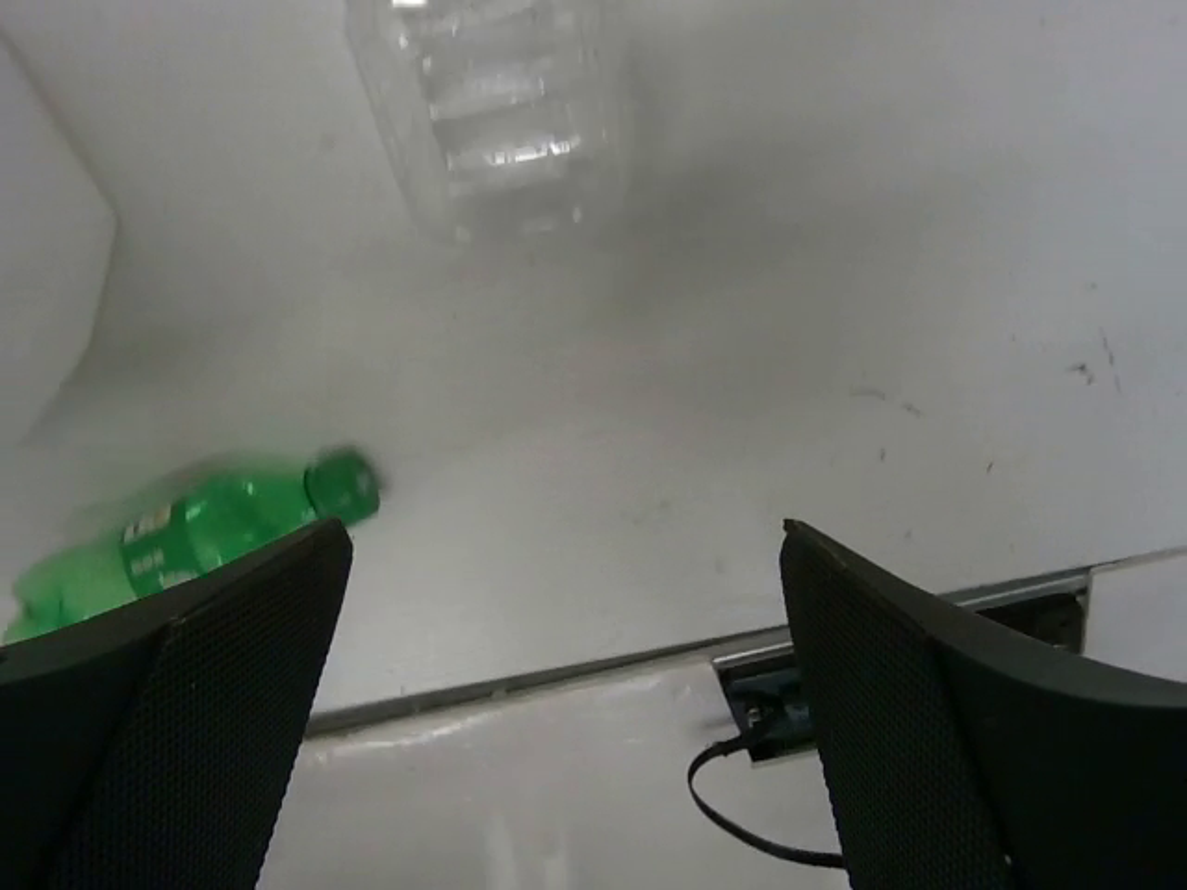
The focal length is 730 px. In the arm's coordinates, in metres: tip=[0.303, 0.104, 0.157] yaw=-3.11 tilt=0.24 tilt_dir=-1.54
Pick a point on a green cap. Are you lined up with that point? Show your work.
Green cap: pixel (340, 481)
Where the gripper would land: (578, 259)
Error right in the picture ≈ -0.100 m
Error up in the picture ≈ -0.089 m
Picture right, in the arm's axes = (cos(yaw), sin(yaw)) = (cos(-3.11), sin(-3.11)) = (-1.000, -0.032)
Picture up, in the arm's axes = (-sin(yaw), cos(yaw)) = (0.032, -1.000)
Move = error right * picture right + error up * picture up = -0.100 * (-1.000, -0.032) + (-0.089) * (0.032, -1.000) = (0.097, 0.092) m
Goal = tip + move = (0.303, 0.104) + (0.097, 0.092) = (0.400, 0.196) m
Distance to move = sqrt(0.097^2 + 0.092^2) = 0.134 m
Lined up (within 0.02 m)? 0.134 >= 0.02, so no
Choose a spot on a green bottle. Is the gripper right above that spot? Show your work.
Green bottle: pixel (242, 508)
Where the gripper would land: (578, 259)
Error right in the picture ≈ -0.139 m
Error up in the picture ≈ -0.096 m
Picture right, in the arm's axes = (cos(yaw), sin(yaw)) = (cos(-3.11), sin(-3.11)) = (-1.000, -0.032)
Picture up, in the arm's axes = (-sin(yaw), cos(yaw)) = (0.032, -1.000)
Move = error right * picture right + error up * picture up = -0.139 * (-1.000, -0.032) + (-0.096) * (0.032, -1.000) = (0.136, 0.100) m
Goal = tip + move = (0.303, 0.104) + (0.136, 0.100) = (0.439, 0.204) m
Distance to move = sqrt(0.136^2 + 0.100^2) = 0.169 m
Lined up (within 0.02 m)? 0.169 >= 0.02, so no
